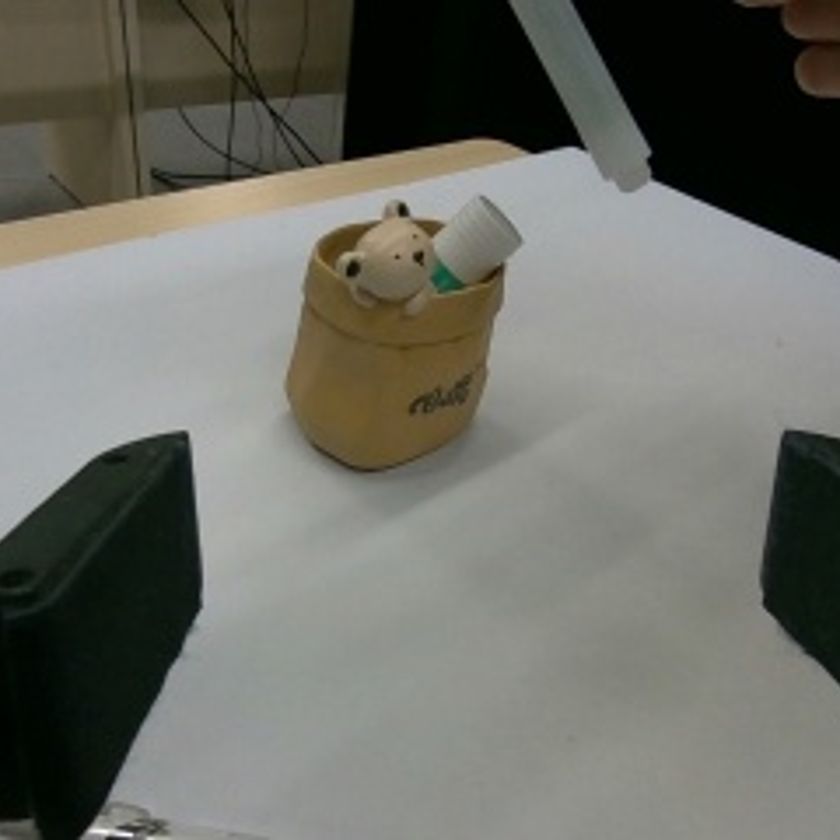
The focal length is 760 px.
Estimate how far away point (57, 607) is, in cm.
6.1
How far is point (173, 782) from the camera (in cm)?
20.0
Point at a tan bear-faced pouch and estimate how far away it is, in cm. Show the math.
Pixel: (383, 383)
Endpoints: (298, 333), (483, 370)
Size in pixels = √((483 − 298)² + (370 − 333)²) = 189 px
Real size ≈ 7.5 cm
Depth = focal length × real size / size in pixels = 760 × 7.5 / 189 = 30.2 cm
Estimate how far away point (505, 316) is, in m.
0.423
